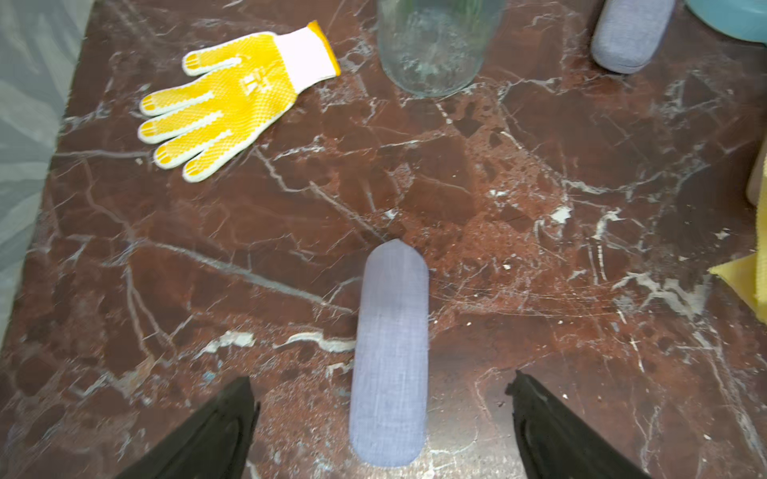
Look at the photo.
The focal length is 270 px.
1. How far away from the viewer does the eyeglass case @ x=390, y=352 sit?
213mm.
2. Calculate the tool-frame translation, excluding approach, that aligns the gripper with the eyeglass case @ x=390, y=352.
Right by 6mm, then down by 83mm.
